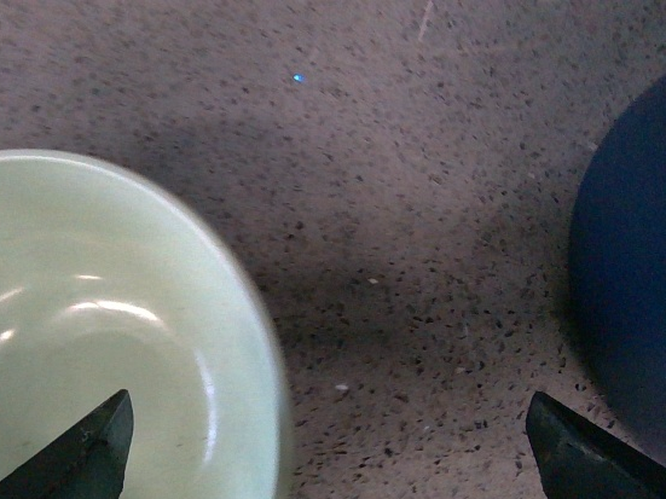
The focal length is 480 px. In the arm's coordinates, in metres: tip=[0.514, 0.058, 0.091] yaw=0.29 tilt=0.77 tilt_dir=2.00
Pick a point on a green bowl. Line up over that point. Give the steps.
Green bowl: at (57, 284)
Spot straight below the gripper: (325, 406)
Offset right in the picture ≈ -0.078 m
Offset up in the picture ≈ 0.035 m
Picture right, in the arm's axes = (cos(yaw), sin(yaw)) = (cos(0.29), sin(0.29)) = (0.958, 0.286)
Picture up, in the arm's axes = (-sin(yaw), cos(yaw)) = (-0.286, 0.958)
Move = offset right · picture right + offset up · picture up = -0.078 · (0.958, 0.286) + 0.035 · (-0.286, 0.958) = (-0.085, 0.011) m
Target = tip + move = (0.514, 0.058) + (-0.085, 0.011) = (0.429, 0.069) m
Distance to move = √((-0.085)² + 0.011²) = 0.086 m
Lined up before moving (within 0.02 m)? 0.086 ≥ 0.02, so no
